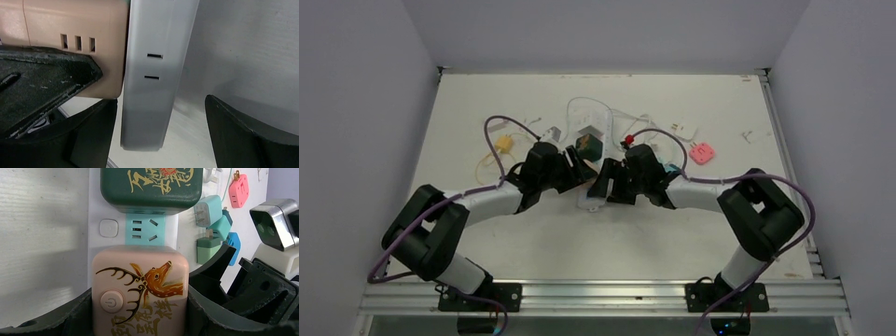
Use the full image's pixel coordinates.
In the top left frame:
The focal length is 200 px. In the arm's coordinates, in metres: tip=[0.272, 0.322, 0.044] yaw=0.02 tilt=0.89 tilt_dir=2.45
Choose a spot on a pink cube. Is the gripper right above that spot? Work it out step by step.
Pink cube: at (64, 29)
Going straight down, the gripper lands at: (186, 87)
Gap right in the picture ≈ 0.000 m
Gap up in the picture ≈ 0.058 m
Picture right, in the arm's axes = (cos(yaw), sin(yaw)) = (cos(0.02), sin(0.02)) = (1.000, 0.020)
Picture up, in the arm's axes = (-sin(yaw), cos(yaw)) = (-0.020, 1.000)
Move = gap right × picture right + gap up × picture up = 0.000 × (1.000, 0.020) + 0.058 × (-0.020, 1.000) = (-0.001, 0.058) m
Goal = tip + move = (0.272, 0.322) + (-0.001, 0.058) = (0.271, 0.380) m
Length of the move = √((-0.001)² + 0.058²) = 0.058 m
Lined up (within 0.02 m)? 0.058 ≥ 0.02, so no
